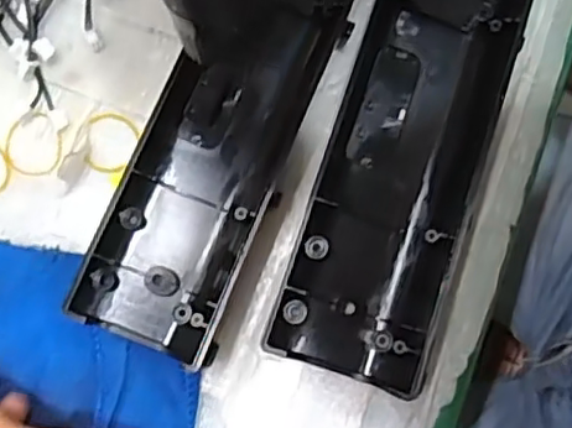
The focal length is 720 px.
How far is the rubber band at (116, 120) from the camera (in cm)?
35.1
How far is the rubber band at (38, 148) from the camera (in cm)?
35.0
